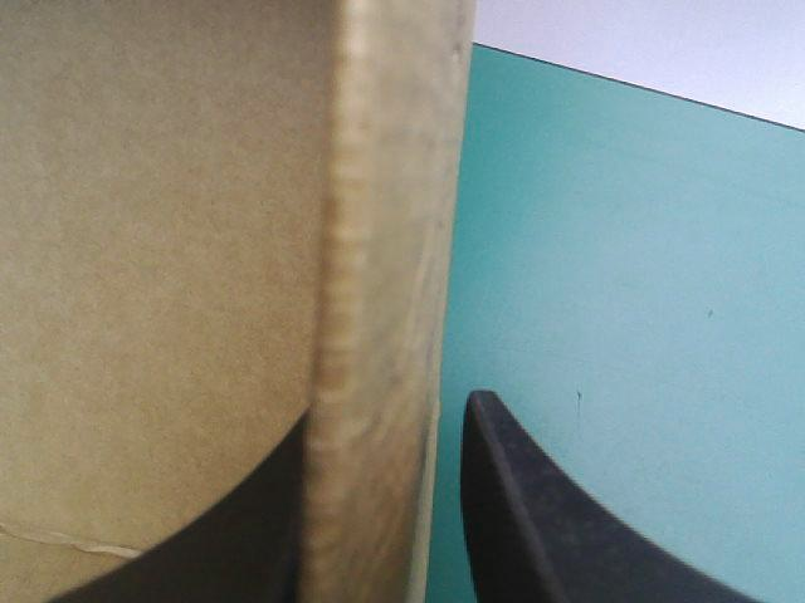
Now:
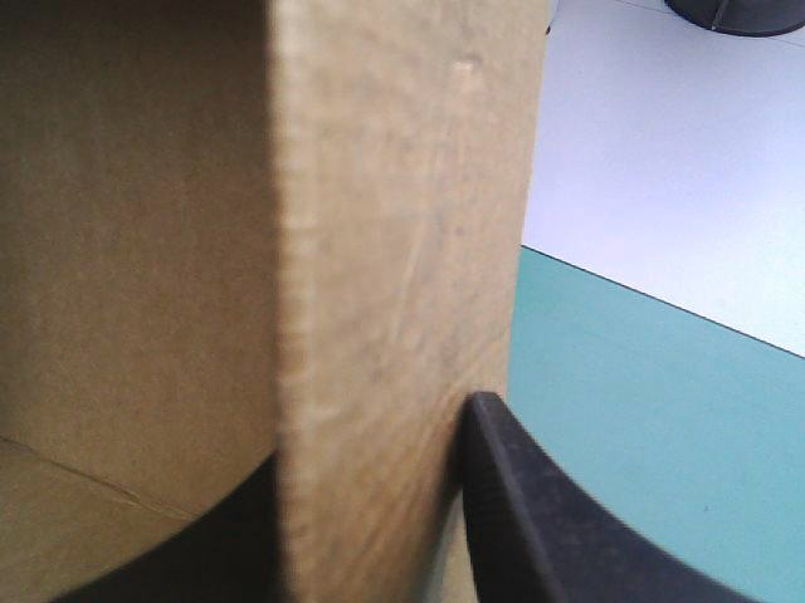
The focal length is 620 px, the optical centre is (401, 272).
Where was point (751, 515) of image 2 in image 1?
[764, 319]
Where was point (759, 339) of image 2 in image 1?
[791, 126]
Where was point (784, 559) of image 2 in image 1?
[801, 364]
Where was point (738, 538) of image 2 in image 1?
[747, 343]
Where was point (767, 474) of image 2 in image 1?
[788, 274]
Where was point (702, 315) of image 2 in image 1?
[723, 106]
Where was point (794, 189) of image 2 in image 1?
out of view
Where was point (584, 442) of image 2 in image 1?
[573, 256]
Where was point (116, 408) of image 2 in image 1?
out of view
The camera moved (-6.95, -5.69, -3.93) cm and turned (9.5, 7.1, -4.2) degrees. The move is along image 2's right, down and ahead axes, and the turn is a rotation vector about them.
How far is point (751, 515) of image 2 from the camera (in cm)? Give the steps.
In image 1: (764, 319)
Lens distortion: small
Without the rotation = (764, 319) rotated by (-9.5, -7.1, 4.2) degrees = (668, 442)
Shift in x = 668 - 751 = -83 px
Pixels from centre = 668 - 401 = 267 px
Depth = (focal length * move right - pixels from centre * move ahead) / shift = (620 * (-6.95) - 267 * (-3.93)) / (-83) = (-4309 - (-1049.31)) / (-83) = -3259.69 / (-83) = 39.3 cm
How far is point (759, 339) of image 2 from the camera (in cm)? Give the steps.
In image 1: (791, 126)
Lens distortion: small
Without the rotation = (791, 126) rotated by (-9.5, -7.1, 4.2) degrees = (690, 261)
Shift in y = 261 - 339 = -78 px
Pixels from centre = 261 - 272 = -11 px
Depth = (focal length * move down - pixels from centre * move ahead) / shift = (620 * (-5.69) - (-11) * (-3.93)) / (-78) = (-3527.8 - 43.23) / (-78) = -3571.03 / (-78) = 45.8 cm
